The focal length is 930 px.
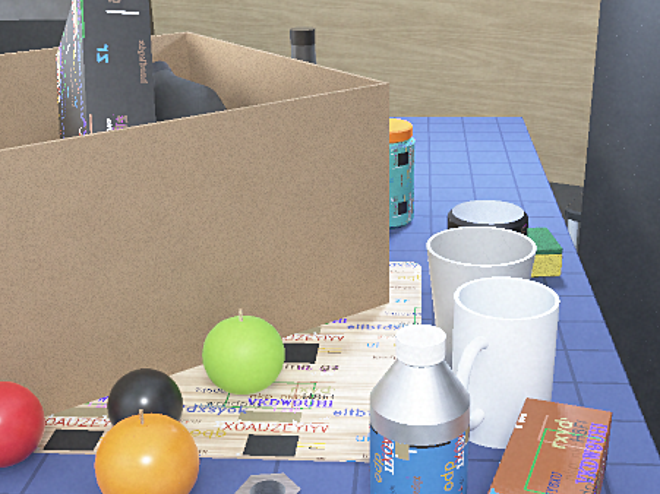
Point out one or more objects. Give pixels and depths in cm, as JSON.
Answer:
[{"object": "bottle", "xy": [419, 449], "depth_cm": 55.1}, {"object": "mug", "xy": [504, 351], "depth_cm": 66.2}, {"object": "ball", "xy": [144, 395], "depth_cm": 67.9}]

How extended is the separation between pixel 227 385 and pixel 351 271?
198 mm

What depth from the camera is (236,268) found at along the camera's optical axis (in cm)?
81.2

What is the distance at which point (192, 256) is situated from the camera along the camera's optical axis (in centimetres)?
78.3

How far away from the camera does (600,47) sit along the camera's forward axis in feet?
5.098

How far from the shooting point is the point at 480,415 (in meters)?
0.683

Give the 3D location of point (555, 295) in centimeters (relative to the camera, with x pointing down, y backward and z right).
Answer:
(3.7, -68.9, 16.8)

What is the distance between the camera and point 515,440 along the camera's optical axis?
617mm

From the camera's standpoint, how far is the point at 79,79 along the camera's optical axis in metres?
0.839

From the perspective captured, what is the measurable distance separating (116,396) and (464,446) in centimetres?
26.8

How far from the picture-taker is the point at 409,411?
0.547 meters

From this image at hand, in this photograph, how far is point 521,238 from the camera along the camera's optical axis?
799 mm

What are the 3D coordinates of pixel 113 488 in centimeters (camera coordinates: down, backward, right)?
(15.8, -60.3, -14.1)
